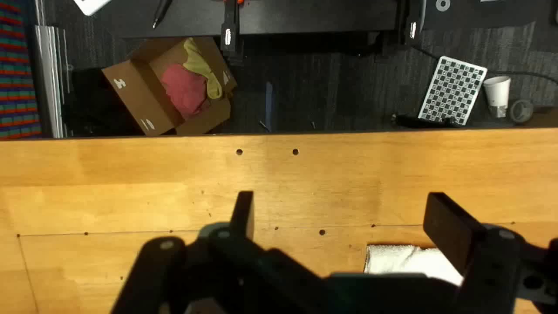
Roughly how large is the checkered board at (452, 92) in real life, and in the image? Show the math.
Real size ≈ 23.9 cm
Opposite edges: (442, 121), (464, 62)
Size in the image = √((464 − 442)² + (121 − 62)²) = 63 px
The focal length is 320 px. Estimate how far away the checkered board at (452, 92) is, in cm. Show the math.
Distance from the camera = focal length × real size ÷ size in the image = 320 × 23.9 ÷ 63 = 121.4 cm
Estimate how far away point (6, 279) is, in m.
0.503
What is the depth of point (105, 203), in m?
0.474
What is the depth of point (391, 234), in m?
0.488
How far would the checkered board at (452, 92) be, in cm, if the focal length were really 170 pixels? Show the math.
Distance from the camera = focal length × real size ÷ size in the image = 170 × 23.9 ÷ 63 = 64.5 cm
